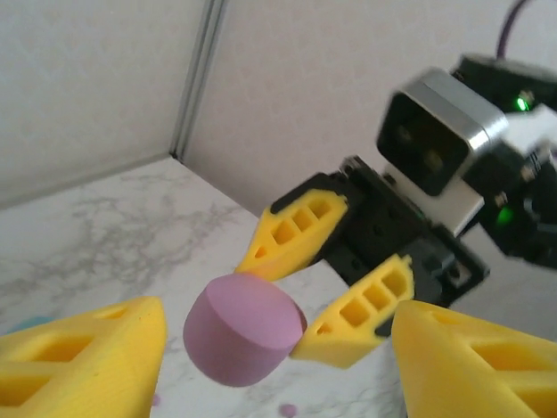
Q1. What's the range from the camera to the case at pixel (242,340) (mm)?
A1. 115 mm

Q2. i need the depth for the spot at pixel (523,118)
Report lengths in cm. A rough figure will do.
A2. 14 cm

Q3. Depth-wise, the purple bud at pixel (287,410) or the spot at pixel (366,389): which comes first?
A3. the purple bud at pixel (287,410)

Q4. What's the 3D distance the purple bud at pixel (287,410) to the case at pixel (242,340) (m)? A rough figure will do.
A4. 0.44 m

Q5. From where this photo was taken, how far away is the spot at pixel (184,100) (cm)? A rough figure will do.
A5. 85 cm

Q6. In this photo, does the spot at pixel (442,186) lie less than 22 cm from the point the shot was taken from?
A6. yes

